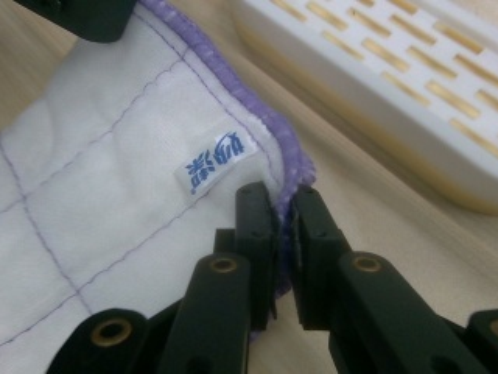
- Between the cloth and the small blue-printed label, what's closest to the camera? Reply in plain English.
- Looks like the small blue-printed label.
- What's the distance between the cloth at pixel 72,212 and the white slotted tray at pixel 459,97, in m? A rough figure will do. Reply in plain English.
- They're about 0.15 m apart.
